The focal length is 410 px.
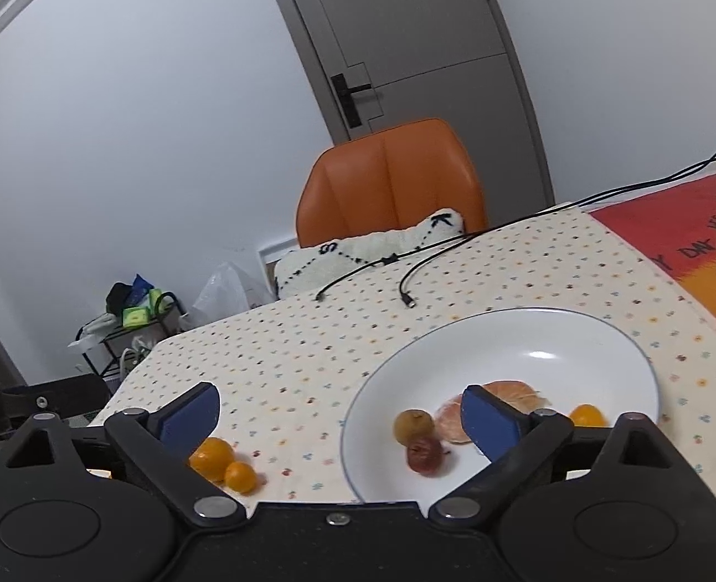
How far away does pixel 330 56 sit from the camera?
1.529 m

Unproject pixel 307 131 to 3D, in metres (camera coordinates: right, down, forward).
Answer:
(-0.213, -0.681, 1.673)

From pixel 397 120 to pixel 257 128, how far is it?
600 mm

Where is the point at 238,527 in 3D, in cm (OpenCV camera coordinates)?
(-1.7, 3.5, 5.2)

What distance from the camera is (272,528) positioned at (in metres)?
0.052

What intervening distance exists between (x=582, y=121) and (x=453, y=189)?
783mm

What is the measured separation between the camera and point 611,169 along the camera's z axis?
3.764 feet

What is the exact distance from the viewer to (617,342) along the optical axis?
0.805 feet

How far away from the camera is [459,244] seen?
585 millimetres

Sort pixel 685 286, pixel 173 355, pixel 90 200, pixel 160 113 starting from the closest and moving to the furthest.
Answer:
pixel 685 286 → pixel 173 355 → pixel 160 113 → pixel 90 200

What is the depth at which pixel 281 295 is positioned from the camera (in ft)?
3.234

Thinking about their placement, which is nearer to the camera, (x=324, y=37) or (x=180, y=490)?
(x=180, y=490)

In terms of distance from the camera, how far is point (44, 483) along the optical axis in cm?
4.9

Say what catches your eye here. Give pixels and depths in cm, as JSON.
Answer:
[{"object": "dark red fruit", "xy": [423, 455], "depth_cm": 24.3}, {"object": "white plate", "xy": [537, 333], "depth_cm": 30.2}, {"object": "brownish-green fruit", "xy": [411, 424], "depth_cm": 26.6}, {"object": "small orange fruit", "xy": [587, 413], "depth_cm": 21.7}]

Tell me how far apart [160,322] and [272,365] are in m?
1.578

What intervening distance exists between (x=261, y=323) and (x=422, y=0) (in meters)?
1.574

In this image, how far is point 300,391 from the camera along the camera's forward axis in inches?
15.59

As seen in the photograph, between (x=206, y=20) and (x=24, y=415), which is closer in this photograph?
(x=24, y=415)
